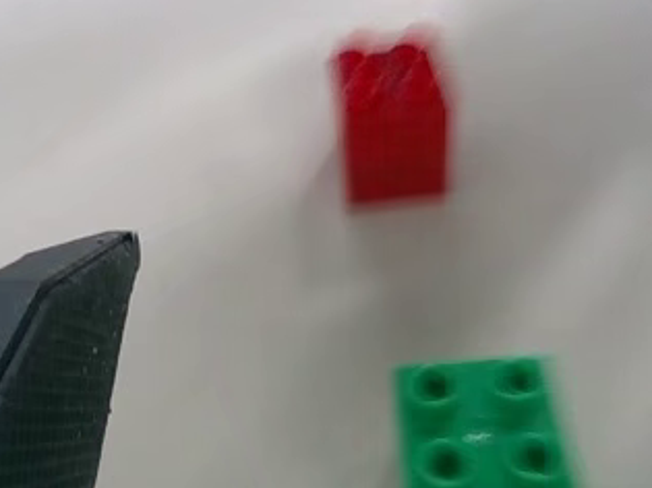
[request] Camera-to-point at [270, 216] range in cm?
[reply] 24.8 centimetres
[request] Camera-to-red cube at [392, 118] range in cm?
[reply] 22.7 centimetres
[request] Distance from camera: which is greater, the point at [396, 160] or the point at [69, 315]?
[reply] the point at [396, 160]
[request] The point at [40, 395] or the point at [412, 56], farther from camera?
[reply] the point at [412, 56]
